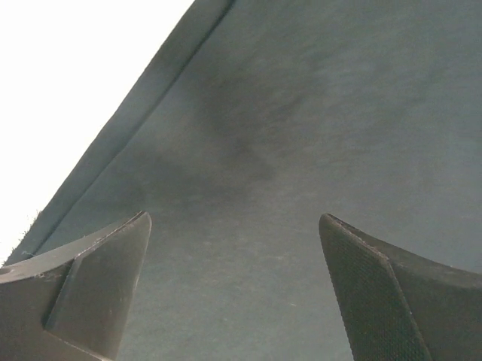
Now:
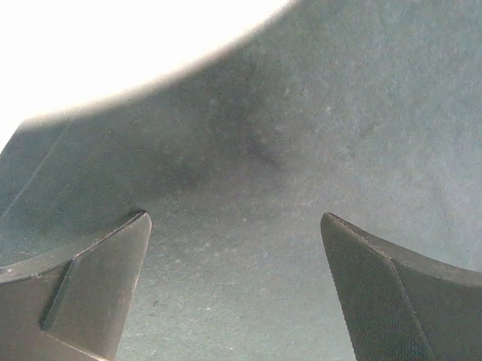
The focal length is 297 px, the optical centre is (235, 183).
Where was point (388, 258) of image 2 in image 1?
on the gripper
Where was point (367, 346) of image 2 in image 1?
on the gripper
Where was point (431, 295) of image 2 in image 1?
on the gripper
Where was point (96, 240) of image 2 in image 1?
on the gripper
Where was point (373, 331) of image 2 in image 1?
on the gripper
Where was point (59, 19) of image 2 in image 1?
out of view
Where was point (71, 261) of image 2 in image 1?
on the gripper
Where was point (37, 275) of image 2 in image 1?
on the gripper
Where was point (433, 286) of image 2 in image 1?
on the gripper
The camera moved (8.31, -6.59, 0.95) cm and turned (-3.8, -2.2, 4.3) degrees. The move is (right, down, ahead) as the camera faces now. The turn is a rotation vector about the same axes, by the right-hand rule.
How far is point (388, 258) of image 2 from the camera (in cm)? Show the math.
In image 1: it moves with the camera, so can't triangulate
Depth by eye: about 8.8 cm
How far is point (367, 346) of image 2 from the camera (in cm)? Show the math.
In image 1: it moves with the camera, so can't triangulate
Depth by eye: about 9.8 cm
